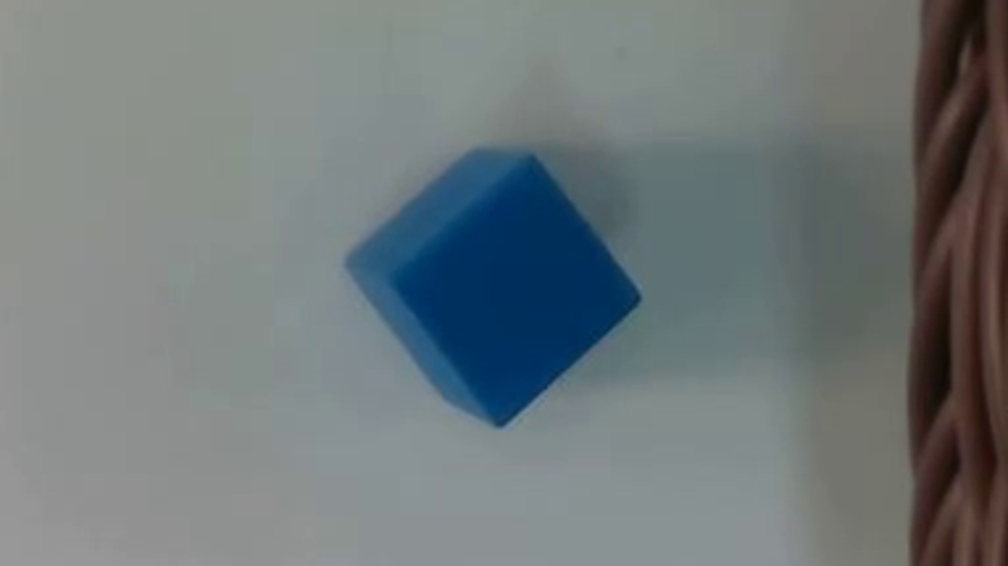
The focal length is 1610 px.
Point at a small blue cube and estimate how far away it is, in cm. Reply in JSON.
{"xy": [490, 288], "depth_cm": 24.4}
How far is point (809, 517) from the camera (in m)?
0.290
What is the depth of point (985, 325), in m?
0.146
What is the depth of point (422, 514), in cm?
26.8
